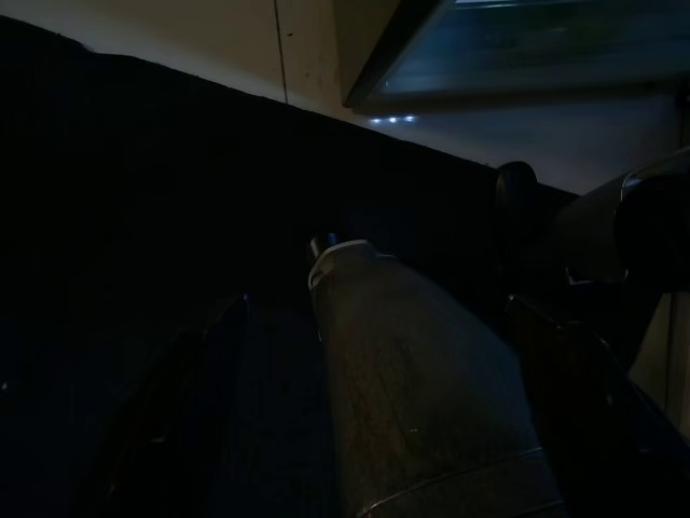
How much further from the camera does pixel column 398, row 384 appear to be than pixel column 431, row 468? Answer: Pixel column 398, row 384 is farther from the camera than pixel column 431, row 468 by 24mm.
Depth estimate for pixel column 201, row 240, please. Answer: In this image, the depth of pixel column 201, row 240 is roughly 588mm.
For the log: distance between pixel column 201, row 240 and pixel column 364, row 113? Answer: distance from pixel column 201, row 240 to pixel column 364, row 113 is roughly 285mm
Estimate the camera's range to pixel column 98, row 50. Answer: Pixel column 98, row 50 is at a depth of 554mm.
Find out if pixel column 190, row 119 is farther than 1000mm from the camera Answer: no
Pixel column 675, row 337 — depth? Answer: The distance between the lens and pixel column 675, row 337 is 686mm.
